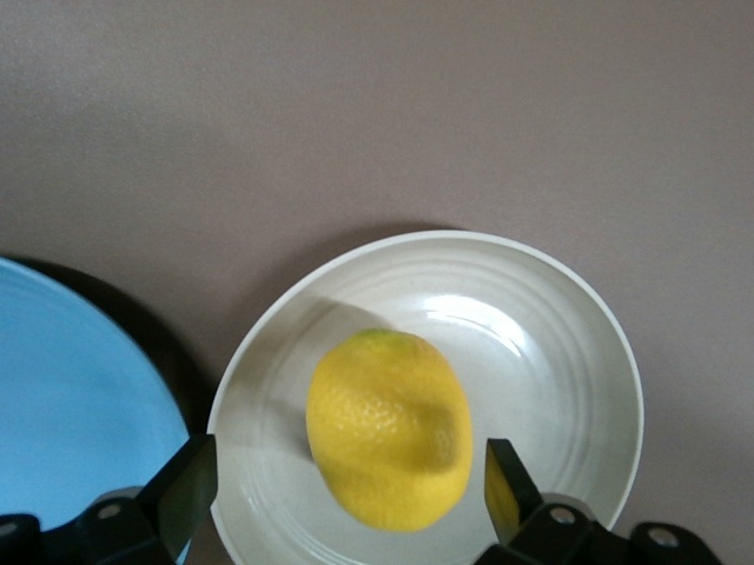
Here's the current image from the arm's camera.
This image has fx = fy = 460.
the blue plate at (x=92, y=424) left-right relation to gripper	left
the blue plate at (x=92, y=424) forward offset from the jaw tips along the gripper's axis	0.8 inches
end-effector offset to the lemon at (x=389, y=418)	right 0.5 inches, then up 0.8 inches, then back 0.5 inches
